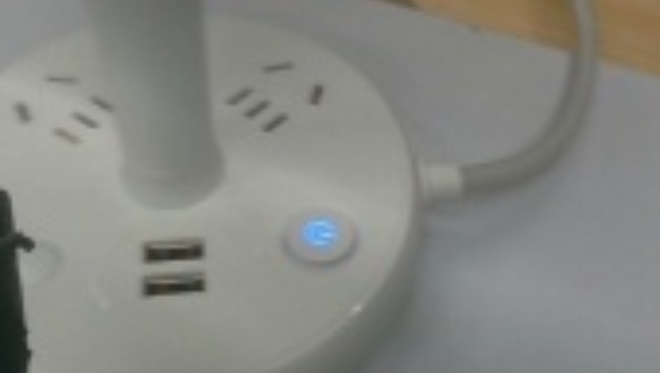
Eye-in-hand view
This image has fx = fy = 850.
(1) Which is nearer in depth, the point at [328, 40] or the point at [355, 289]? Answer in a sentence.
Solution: The point at [355, 289] is closer.
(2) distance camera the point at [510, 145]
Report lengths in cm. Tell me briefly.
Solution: 25.0 cm or so.
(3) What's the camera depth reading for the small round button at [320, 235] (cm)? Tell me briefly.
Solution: 19.0 cm from the camera.
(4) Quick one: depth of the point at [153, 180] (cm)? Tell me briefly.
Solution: Depth: 18.8 cm.
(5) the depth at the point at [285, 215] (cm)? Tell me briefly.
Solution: Somewhere near 19.4 cm.
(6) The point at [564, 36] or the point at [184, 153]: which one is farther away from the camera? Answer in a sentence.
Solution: The point at [564, 36] is the more distant one.
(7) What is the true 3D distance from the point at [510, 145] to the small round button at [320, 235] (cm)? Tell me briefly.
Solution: Around 8.5 cm.
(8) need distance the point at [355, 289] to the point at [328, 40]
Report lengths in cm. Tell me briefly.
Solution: About 11.5 cm, straight-line.
